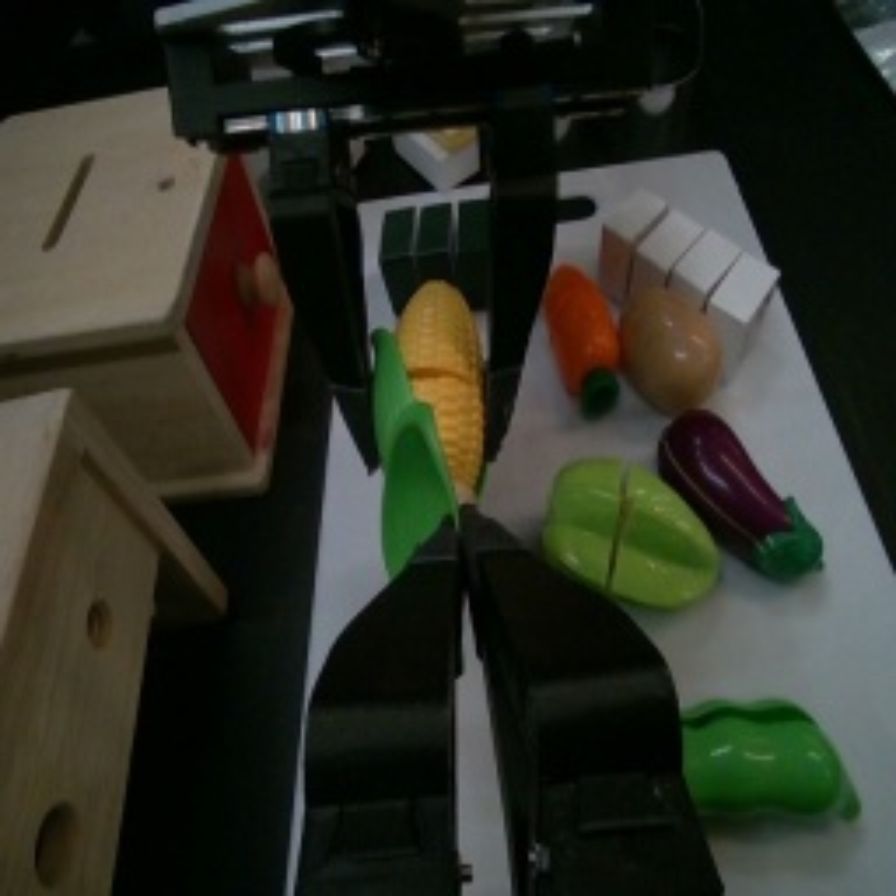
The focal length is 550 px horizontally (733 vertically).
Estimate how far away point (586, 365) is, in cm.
26.8
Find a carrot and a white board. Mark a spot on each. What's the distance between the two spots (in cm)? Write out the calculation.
Carrot: at (582, 334), depth ≈ 27.0 cm
White board: at (803, 414), depth ≈ 26.2 cm
Difference in the image plane ≈ 10.9 cm
Depth difference = 27.0 − 26.2 = 0.8 cm
Straight-line distance = √(difference in the image plane² + depth difference²) = √(10.9² + 0.8²) = 10.9 cm
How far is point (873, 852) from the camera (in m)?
0.185
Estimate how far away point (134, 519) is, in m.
0.203
